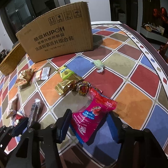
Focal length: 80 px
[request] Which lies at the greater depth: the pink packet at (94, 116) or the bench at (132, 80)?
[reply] The bench
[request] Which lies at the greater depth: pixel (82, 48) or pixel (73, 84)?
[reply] Pixel (82, 48)
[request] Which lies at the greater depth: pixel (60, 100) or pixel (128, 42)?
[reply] Pixel (128, 42)
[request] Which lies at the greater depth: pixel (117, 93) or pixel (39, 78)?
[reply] Pixel (39, 78)
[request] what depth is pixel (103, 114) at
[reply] 10.1 centimeters
